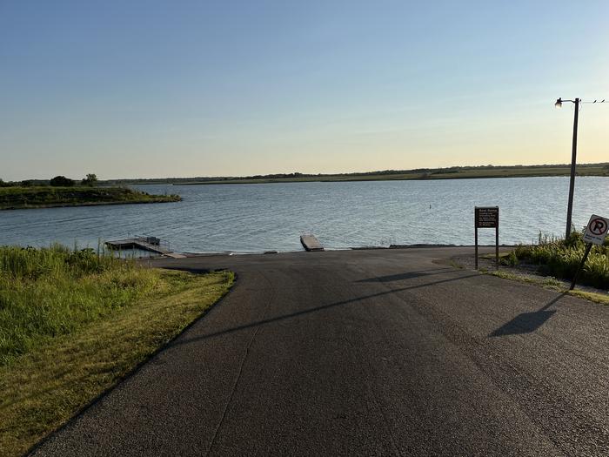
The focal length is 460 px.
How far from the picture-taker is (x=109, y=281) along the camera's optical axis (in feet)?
49.2

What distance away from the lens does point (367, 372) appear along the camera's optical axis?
6660 millimetres

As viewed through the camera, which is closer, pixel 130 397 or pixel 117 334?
pixel 130 397

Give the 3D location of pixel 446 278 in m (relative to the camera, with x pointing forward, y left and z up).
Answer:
(15.82, -4.87, -1.73)

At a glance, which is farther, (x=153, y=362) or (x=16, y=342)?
(x=16, y=342)

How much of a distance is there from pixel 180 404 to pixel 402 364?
3239 millimetres

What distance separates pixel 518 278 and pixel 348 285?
6019mm

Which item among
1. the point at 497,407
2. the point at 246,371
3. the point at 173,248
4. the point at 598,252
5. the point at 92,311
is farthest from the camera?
the point at 173,248

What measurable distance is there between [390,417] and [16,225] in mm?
85556

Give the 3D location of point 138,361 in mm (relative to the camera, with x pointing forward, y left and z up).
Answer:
(7398, 2654, -2132)

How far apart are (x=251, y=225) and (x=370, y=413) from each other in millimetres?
62529

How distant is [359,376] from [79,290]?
9950 millimetres

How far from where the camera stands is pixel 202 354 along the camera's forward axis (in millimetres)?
7613

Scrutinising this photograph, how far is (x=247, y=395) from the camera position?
5922 millimetres

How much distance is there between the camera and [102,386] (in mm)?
6480

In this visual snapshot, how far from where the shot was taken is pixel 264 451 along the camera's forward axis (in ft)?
15.1

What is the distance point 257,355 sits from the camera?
749 centimetres

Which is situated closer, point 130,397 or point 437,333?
point 130,397

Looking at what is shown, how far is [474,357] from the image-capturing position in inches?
284

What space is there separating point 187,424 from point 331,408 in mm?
1662

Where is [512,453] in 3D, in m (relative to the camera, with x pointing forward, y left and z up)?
(4.48, -2.02, -2.18)

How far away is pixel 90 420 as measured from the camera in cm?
537

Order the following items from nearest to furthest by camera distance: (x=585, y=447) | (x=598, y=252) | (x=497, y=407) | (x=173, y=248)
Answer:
1. (x=585, y=447)
2. (x=497, y=407)
3. (x=598, y=252)
4. (x=173, y=248)
